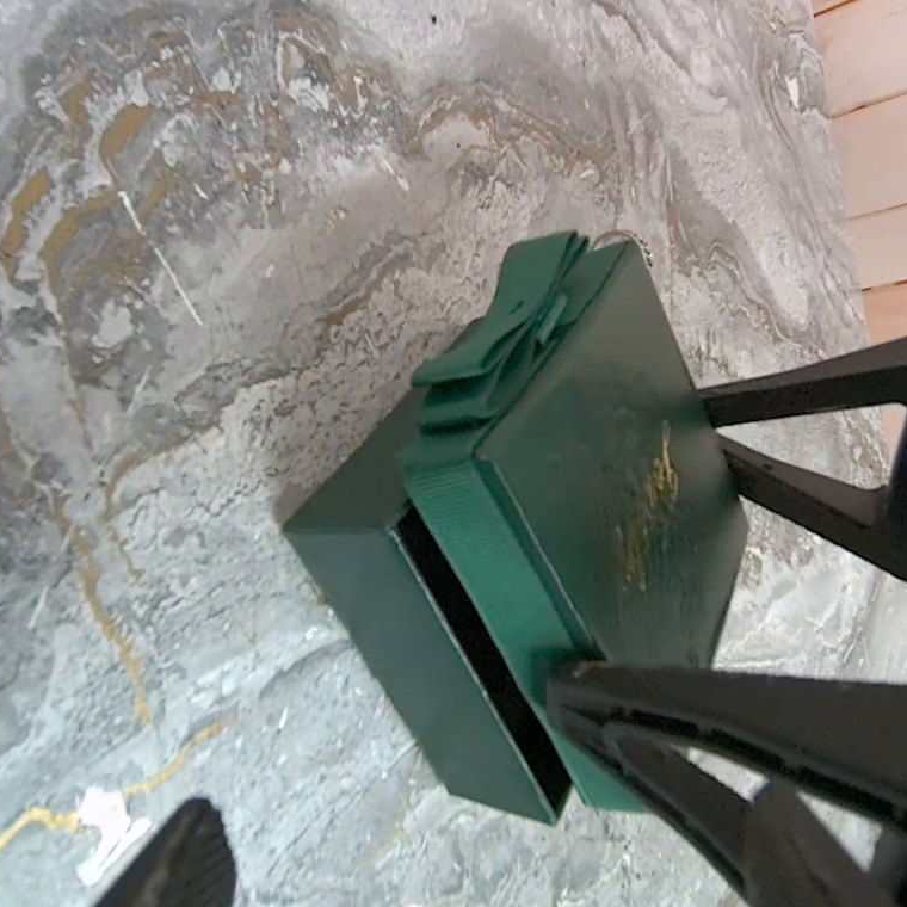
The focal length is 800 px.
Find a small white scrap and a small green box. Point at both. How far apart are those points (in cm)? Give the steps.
Small white scrap: at (106, 818), depth ≈ 13.5 cm
Small green box: at (528, 529), depth ≈ 13.3 cm
Offset in the image plane ≈ 8.4 cm
Depth offset = 13.5 − 13.3 = 0.2 cm
Distance = √(offset in the image plane² + depth offset²) = √(8.4² + 0.2²) = 8.4 cm
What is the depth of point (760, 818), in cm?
9.0
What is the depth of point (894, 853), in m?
0.116
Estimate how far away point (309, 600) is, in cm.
17.0
